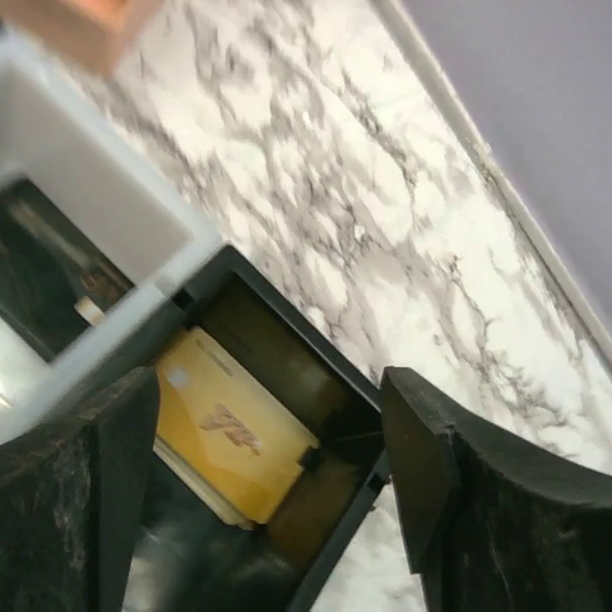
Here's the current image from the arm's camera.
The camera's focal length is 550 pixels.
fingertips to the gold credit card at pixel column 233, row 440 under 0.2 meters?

Yes

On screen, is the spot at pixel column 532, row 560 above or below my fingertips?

Below

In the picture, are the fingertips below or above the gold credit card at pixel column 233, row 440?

Above

